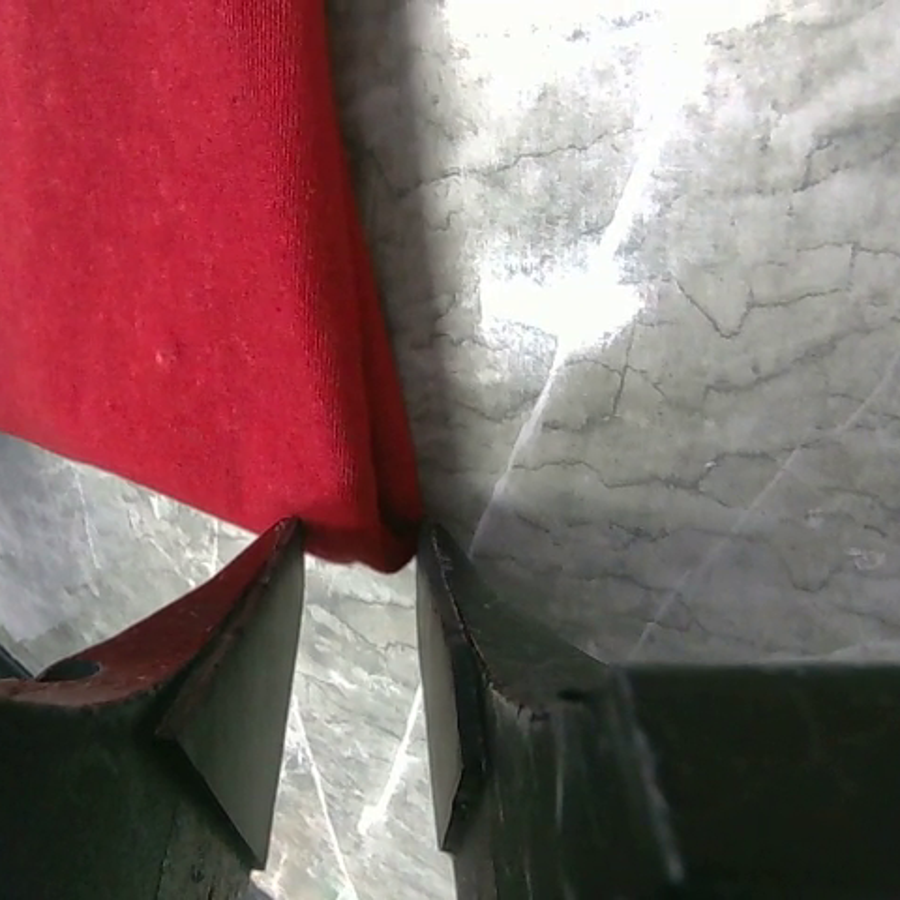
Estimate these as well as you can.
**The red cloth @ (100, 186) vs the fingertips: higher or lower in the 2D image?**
higher

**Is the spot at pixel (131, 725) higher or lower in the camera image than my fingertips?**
lower

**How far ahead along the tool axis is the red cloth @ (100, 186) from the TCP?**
65mm

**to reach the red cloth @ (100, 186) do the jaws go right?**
no

